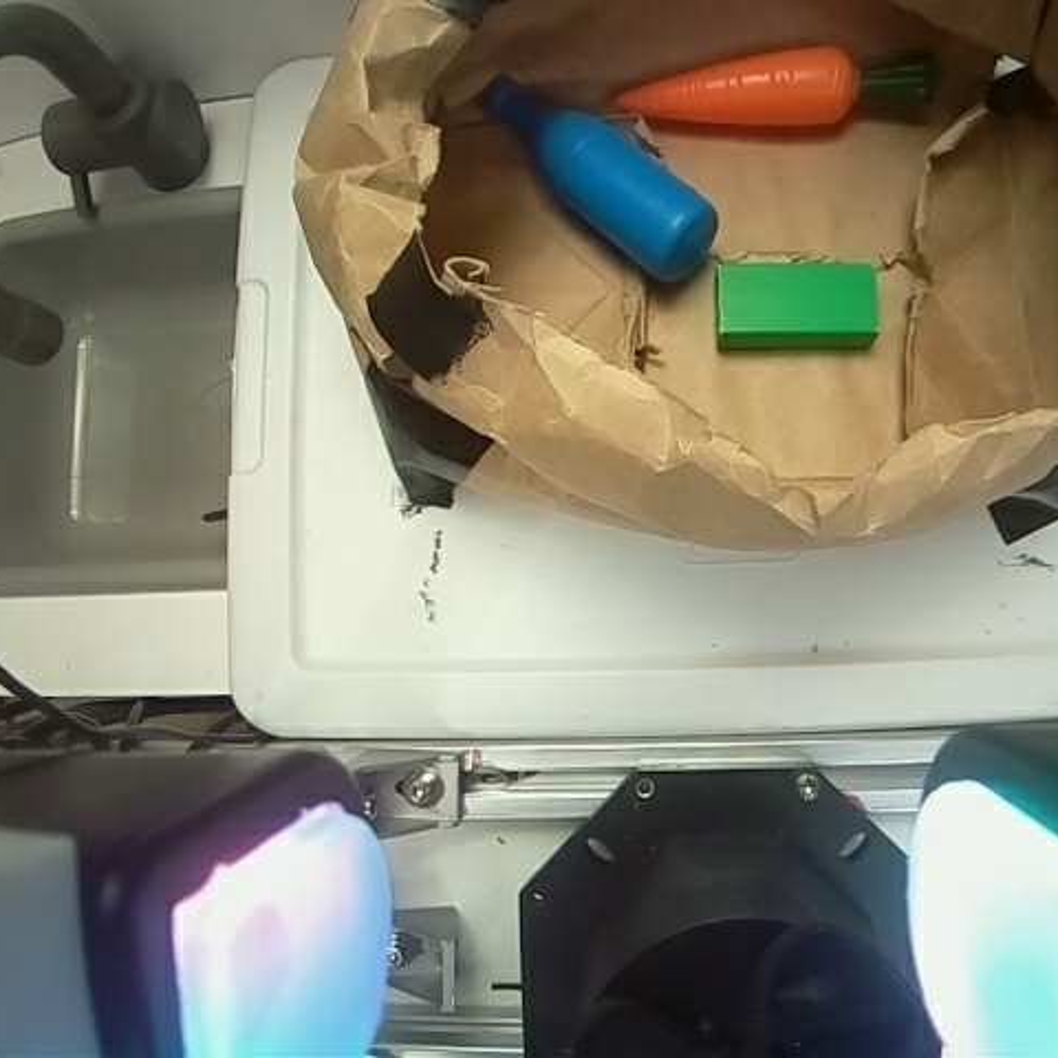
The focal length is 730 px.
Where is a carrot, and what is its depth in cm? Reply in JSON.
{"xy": [748, 89], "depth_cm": 28.4}
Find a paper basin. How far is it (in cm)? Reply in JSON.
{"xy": [684, 474], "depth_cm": 17.2}
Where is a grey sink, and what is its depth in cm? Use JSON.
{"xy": [89, 419], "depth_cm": 30.9}
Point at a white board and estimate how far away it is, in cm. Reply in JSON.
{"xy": [726, 629], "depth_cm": 28.2}
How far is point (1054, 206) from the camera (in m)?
0.281
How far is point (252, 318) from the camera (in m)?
0.303
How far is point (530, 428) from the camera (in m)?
0.177
